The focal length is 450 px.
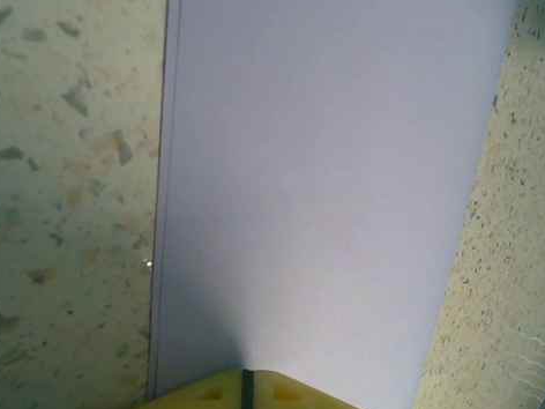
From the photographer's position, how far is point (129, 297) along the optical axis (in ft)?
0.222

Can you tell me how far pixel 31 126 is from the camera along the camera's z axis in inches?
2.06

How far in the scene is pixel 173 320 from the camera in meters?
0.075

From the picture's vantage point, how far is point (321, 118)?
9.1 centimetres

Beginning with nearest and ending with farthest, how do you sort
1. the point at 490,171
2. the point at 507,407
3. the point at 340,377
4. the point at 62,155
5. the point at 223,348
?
1. the point at 62,155
2. the point at 223,348
3. the point at 340,377
4. the point at 490,171
5. the point at 507,407

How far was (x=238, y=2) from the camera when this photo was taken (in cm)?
7.0

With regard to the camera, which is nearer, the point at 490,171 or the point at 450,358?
the point at 490,171

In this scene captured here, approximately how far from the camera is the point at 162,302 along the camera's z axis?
0.238 ft

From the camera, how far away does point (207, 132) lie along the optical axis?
0.234 ft

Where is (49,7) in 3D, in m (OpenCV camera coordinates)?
(-0.026, -0.023, 0.051)

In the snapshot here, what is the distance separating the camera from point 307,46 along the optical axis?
83mm

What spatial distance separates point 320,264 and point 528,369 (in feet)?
0.965

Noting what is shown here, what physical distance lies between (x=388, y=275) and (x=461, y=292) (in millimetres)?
65

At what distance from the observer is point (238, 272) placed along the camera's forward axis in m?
0.084

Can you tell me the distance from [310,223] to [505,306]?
17.9 cm

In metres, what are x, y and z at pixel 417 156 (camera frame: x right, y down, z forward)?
(0.038, -0.013, 0.123)

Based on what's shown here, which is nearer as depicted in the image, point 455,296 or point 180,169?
point 180,169

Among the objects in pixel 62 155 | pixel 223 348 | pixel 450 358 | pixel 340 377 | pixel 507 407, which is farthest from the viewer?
pixel 507 407

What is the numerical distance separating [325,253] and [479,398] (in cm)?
19.5

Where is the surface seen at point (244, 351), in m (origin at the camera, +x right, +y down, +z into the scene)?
(-0.006, 0.030, 0.091)

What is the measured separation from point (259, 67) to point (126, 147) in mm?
27

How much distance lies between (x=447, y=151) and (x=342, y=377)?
0.072 m

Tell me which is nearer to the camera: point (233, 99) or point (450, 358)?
point (233, 99)
